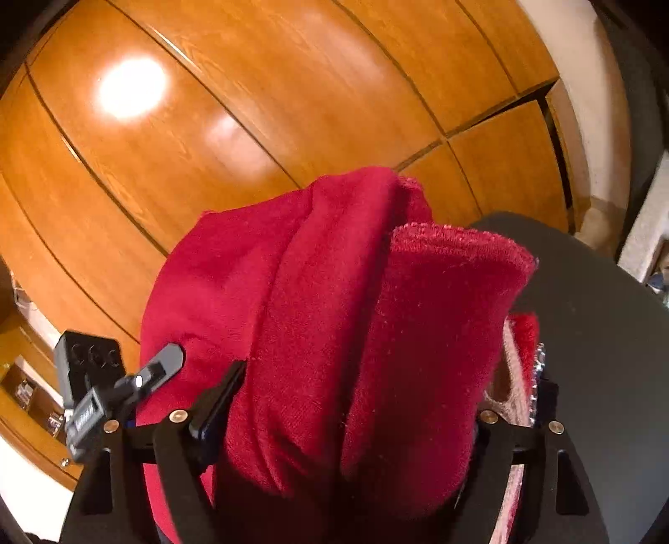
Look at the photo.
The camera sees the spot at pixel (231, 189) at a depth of 545 millimetres.
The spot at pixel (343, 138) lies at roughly 505 millimetres from the camera.
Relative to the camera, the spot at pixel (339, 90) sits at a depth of 437 millimetres.
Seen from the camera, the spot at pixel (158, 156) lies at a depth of 456 millimetres.
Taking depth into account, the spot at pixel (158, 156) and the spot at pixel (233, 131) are 205 millimetres apart.
